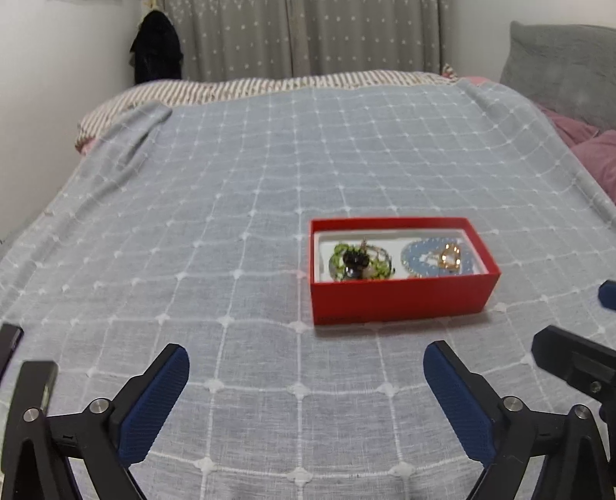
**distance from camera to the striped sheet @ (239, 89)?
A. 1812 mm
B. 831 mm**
B

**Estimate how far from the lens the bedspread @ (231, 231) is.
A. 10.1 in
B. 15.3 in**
B

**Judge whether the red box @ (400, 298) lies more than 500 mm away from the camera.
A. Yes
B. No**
B

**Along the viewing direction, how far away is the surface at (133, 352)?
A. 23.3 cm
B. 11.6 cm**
A

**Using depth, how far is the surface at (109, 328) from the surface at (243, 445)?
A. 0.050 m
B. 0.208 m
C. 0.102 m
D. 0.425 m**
B

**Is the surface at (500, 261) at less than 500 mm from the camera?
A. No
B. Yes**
B

